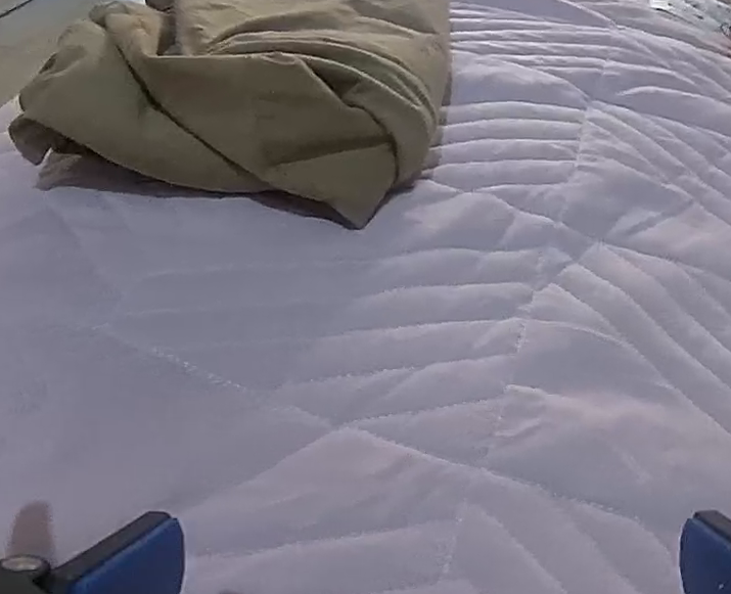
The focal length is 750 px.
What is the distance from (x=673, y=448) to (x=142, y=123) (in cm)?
24.1

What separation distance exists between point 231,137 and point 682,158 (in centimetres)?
23.7

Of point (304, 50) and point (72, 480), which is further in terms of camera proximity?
point (304, 50)

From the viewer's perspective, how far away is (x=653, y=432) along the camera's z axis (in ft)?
0.82

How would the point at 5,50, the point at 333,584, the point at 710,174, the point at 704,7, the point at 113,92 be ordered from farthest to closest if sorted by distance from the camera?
the point at 5,50, the point at 704,7, the point at 710,174, the point at 113,92, the point at 333,584

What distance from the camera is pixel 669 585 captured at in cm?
20.7

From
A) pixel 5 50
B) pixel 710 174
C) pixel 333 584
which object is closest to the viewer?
pixel 333 584

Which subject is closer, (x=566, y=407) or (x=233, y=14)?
(x=566, y=407)

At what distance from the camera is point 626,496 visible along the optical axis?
9.08 inches

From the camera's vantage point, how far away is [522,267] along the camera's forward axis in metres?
0.30

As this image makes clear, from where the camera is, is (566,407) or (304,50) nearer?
(566,407)

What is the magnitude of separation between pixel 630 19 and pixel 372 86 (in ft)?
1.03

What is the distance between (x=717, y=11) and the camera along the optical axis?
1.864ft

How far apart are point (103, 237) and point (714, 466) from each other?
249 mm

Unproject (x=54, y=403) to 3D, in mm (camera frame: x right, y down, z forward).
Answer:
(-104, 34, 241)

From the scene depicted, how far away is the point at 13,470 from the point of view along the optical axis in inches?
8.68

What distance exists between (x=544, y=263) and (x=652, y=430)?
0.291 ft

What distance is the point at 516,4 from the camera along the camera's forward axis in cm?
50.8

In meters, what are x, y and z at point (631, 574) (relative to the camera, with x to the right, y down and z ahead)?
(0.079, 0.083, 0.210)

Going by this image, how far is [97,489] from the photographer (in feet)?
0.72

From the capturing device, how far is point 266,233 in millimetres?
306

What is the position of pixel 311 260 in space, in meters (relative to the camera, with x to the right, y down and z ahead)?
(-0.021, -0.014, 0.298)

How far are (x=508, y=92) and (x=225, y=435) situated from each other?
10.35 inches
